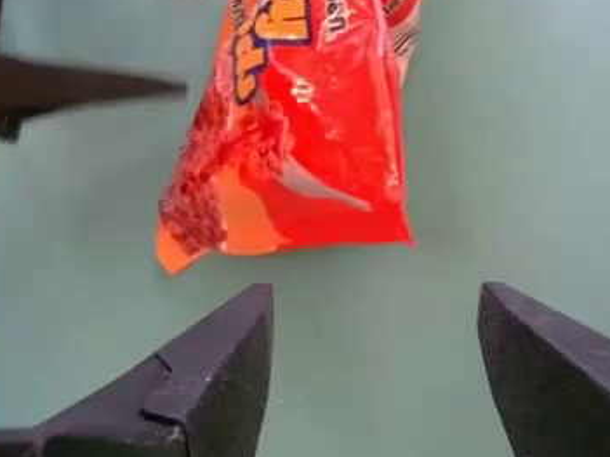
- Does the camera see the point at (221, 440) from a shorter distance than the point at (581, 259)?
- yes
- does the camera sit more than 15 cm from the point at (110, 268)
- yes
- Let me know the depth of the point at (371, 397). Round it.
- around 19 cm
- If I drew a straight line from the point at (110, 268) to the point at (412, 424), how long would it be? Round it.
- around 16 cm
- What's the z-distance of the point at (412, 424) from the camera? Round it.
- around 18 cm
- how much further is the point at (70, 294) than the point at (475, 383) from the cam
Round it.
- around 11 cm
